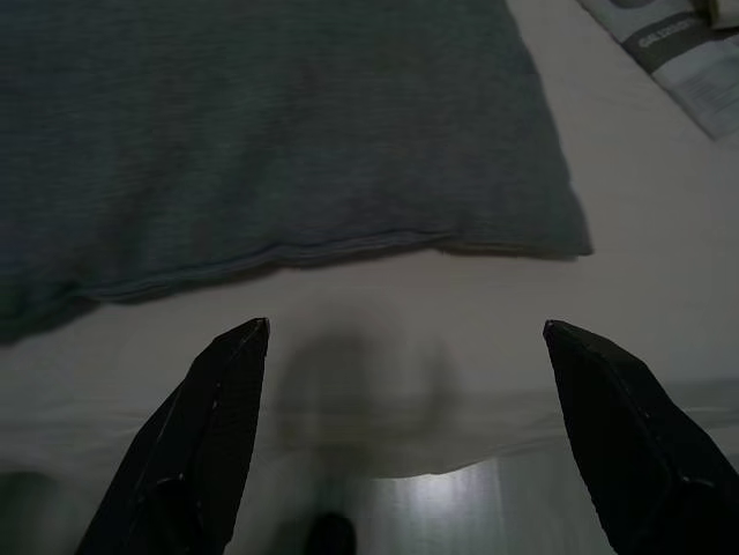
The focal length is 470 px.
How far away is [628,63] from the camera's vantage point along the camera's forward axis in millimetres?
351

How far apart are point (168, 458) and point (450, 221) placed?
18.4 cm

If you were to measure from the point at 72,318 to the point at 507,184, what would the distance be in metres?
0.24

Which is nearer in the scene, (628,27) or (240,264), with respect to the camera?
(240,264)

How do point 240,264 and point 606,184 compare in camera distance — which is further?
point 606,184

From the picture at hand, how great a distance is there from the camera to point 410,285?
270mm

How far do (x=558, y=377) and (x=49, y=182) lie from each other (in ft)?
0.64

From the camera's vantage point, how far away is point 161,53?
193 millimetres

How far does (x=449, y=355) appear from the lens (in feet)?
0.86

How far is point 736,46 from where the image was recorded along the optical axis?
358 mm

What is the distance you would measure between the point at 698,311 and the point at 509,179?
5.92 inches

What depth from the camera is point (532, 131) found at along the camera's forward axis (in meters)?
0.23

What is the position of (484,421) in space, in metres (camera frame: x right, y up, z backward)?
(0.068, -0.089, -0.279)

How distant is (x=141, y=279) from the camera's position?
0.22m

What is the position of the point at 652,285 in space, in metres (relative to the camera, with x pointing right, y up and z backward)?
(0.172, -0.007, -0.281)

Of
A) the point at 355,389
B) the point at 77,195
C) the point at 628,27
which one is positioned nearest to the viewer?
the point at 77,195

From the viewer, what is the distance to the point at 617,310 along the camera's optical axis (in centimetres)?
27.5

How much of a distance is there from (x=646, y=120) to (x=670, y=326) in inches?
6.06

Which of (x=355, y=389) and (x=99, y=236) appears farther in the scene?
(x=355, y=389)

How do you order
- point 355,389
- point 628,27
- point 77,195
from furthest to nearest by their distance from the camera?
point 628,27 > point 355,389 > point 77,195

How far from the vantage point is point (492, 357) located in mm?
265

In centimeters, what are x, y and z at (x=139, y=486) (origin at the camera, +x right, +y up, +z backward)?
(-3.3, -3.0, -6.5)

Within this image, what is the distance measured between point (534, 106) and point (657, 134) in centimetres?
15.1
